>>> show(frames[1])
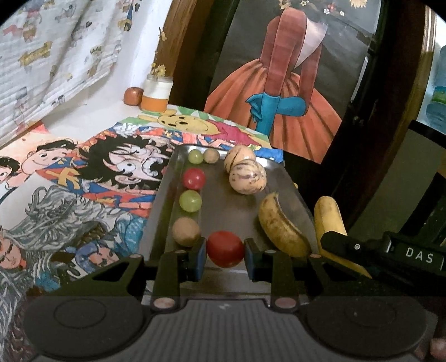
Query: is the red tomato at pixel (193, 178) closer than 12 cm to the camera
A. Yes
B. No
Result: B
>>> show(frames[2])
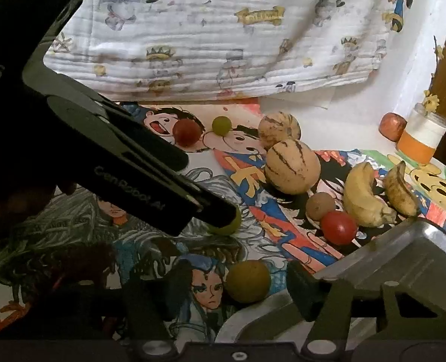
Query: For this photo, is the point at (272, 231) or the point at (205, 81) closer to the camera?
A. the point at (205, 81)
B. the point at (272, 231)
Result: B
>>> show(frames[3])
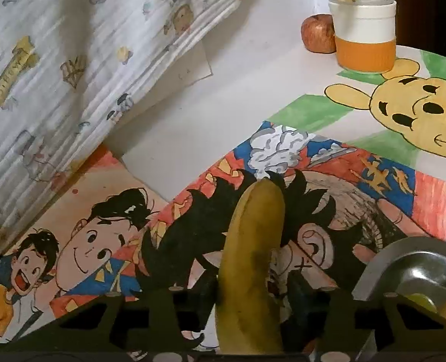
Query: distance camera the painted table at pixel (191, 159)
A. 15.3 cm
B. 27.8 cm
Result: B
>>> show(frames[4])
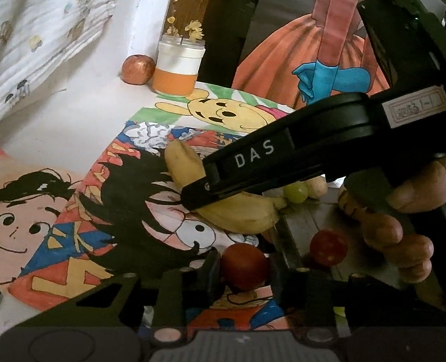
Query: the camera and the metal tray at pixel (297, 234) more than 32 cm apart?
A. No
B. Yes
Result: A
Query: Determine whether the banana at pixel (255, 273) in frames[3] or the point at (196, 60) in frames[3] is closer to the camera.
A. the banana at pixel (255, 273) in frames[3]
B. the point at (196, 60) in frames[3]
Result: A
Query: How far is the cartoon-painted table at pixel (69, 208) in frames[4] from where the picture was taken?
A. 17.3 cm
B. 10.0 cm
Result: A
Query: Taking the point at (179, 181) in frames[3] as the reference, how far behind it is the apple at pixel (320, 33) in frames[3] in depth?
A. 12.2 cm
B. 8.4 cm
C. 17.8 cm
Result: B
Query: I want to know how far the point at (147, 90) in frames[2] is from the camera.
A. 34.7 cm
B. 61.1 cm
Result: A
